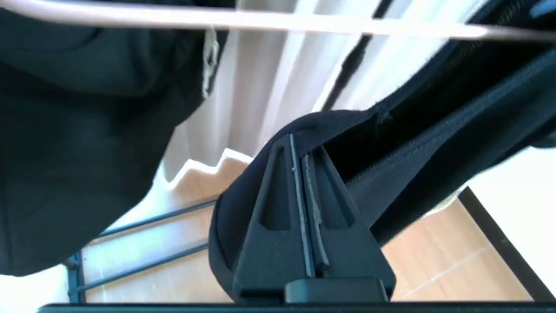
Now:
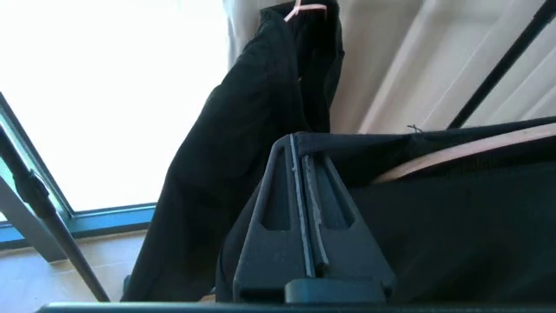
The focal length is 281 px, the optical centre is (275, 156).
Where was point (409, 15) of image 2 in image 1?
out of view
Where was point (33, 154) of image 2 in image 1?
out of view
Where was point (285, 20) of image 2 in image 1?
out of view
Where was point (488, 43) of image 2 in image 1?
out of view
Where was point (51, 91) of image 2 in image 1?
out of view
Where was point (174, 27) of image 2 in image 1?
out of view
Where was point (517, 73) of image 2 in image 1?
out of view
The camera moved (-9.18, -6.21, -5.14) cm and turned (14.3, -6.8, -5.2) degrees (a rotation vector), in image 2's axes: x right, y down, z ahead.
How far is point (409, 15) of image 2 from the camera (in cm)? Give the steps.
Match in image 1: out of view, so can't triangulate
Estimated depth ≈ 58.9 cm
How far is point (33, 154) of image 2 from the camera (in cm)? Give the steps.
Match in image 1: out of view, so can't triangulate
Estimated depth ≈ 83.7 cm
